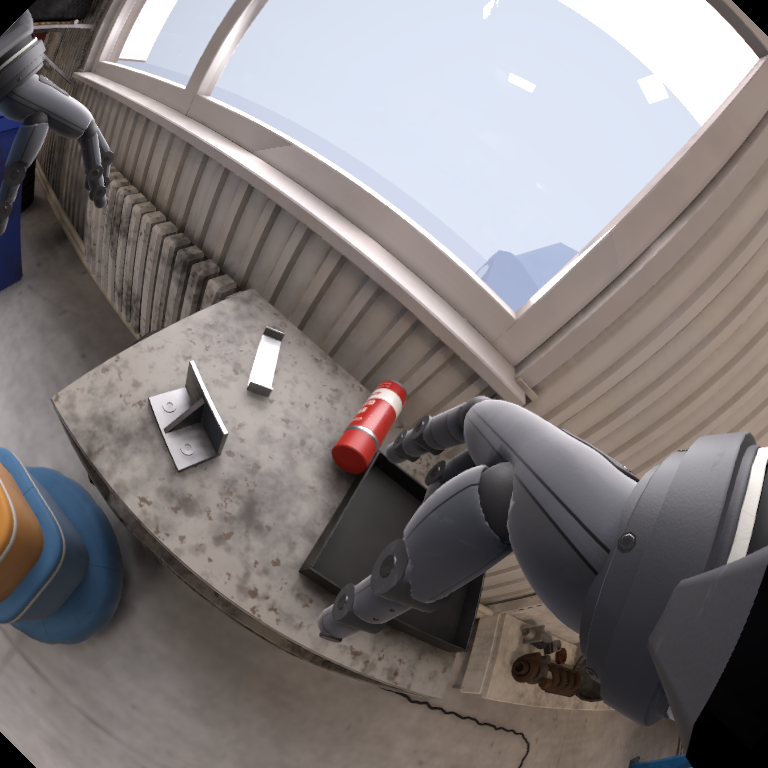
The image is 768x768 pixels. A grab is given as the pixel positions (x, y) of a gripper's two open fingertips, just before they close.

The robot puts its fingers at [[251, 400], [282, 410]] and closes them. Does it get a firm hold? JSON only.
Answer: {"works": false, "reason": "misses"}

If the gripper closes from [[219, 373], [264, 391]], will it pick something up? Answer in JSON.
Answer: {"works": false, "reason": "finger_hits_object"}

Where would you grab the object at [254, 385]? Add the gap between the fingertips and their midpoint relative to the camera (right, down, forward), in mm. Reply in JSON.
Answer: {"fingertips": [[236, 382], [280, 400]], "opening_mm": 82, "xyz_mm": [-207, 13, 487]}

